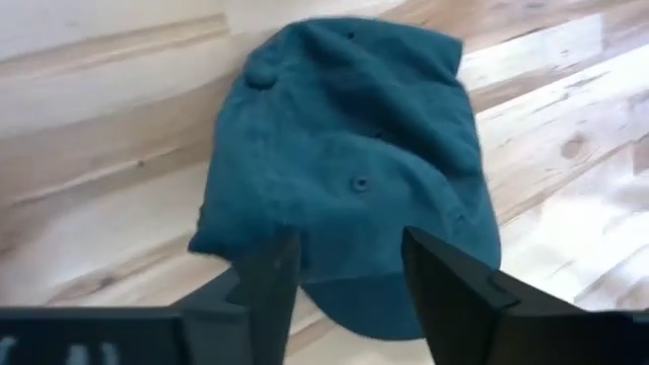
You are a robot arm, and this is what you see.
**Question:** If we only count the gripper's forward direction, how far is the hat @ (346, 163) from the fingertips?
[A] 4.4 centimetres
[B] 2.1 centimetres
**Answer:** A

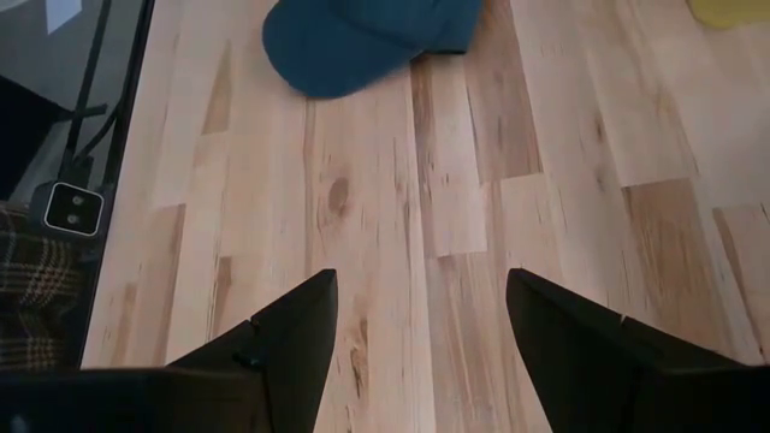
**Question:** If we only count the gripper's forward direction, how far is the stitched brim @ (330, 58) from the fingertips?
[A] 27.6 centimetres
[B] 91.5 centimetres
[C] 166.5 centimetres
[D] 50.3 centimetres
**Answer:** A

